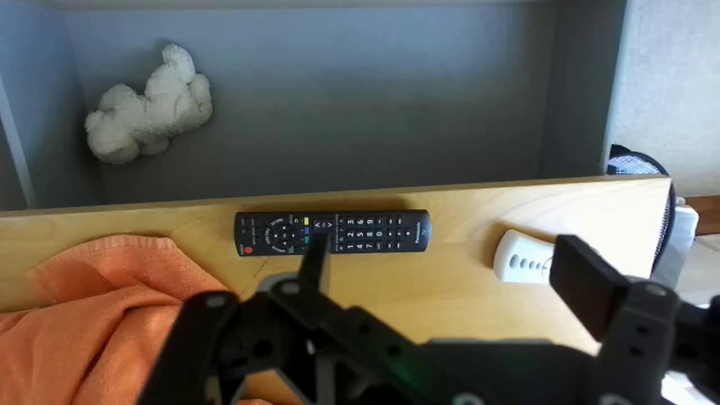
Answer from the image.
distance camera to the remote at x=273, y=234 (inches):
17.3
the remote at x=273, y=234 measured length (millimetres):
212
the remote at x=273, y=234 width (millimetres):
46
